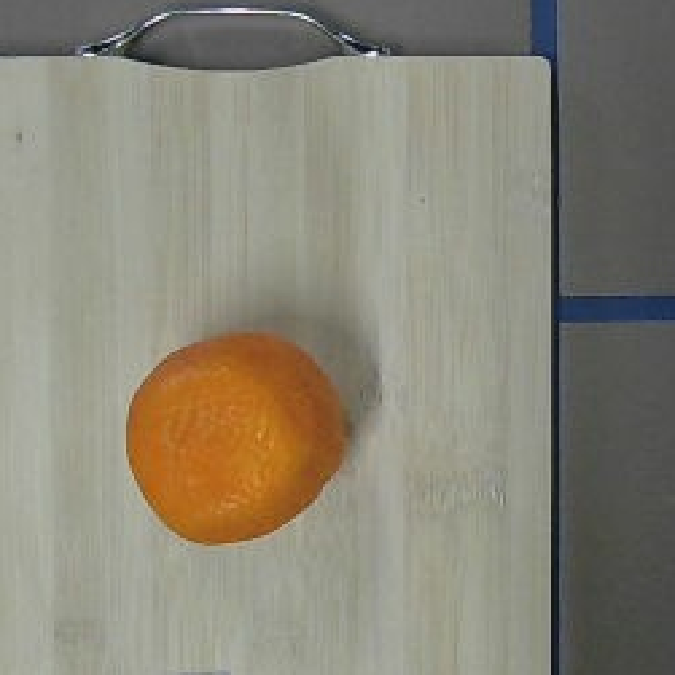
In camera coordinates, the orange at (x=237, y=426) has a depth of 16.2 inches.
